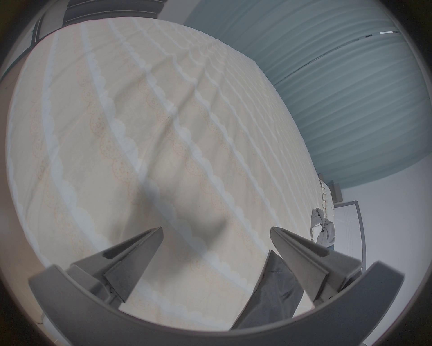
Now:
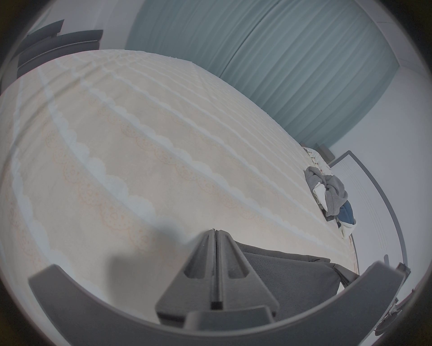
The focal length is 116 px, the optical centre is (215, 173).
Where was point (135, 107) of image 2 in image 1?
[247, 154]
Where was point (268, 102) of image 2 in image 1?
[308, 126]
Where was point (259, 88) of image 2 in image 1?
[305, 111]
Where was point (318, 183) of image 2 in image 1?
[318, 224]
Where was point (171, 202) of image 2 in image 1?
[262, 231]
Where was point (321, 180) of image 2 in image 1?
[321, 222]
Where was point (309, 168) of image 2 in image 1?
[317, 209]
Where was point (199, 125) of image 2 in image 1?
[273, 174]
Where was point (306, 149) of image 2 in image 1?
[321, 183]
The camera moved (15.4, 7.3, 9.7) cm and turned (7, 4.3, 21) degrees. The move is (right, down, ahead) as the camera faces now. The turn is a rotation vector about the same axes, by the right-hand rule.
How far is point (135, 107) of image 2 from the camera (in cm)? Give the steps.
Match in image 1: (247, 154)
Lens distortion: too large to triangulate
Depth ≈ 13.9 cm
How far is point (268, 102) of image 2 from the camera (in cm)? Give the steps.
Match in image 1: (308, 126)
Lens distortion: too large to triangulate
Depth ≈ 113.9 cm
